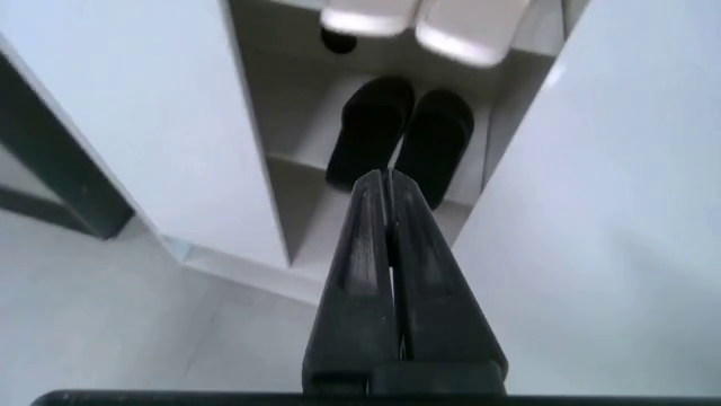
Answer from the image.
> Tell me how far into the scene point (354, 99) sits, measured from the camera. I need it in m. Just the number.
0.483
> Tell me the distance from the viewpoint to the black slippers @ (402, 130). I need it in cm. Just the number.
47.6
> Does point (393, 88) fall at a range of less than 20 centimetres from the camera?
no
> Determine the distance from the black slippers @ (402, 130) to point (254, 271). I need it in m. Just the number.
0.412
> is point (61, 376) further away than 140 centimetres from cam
no
